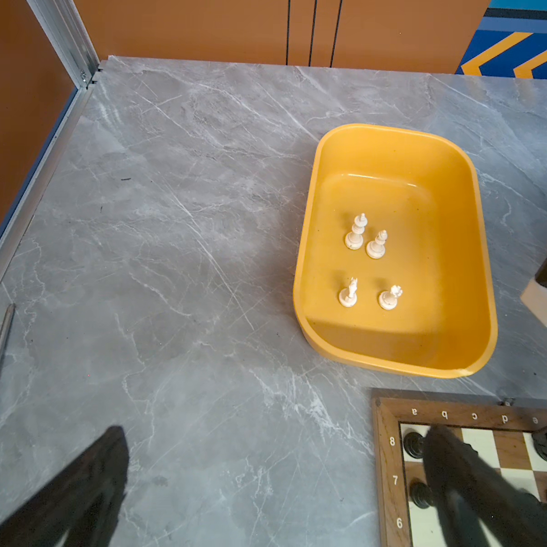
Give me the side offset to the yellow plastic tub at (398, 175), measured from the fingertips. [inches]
right: 6.1
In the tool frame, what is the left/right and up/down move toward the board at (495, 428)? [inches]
right: 7.3, down: 5.6
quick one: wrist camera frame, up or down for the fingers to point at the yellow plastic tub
up
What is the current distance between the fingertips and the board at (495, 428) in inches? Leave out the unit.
10.2
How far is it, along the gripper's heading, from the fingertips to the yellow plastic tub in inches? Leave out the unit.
12.6
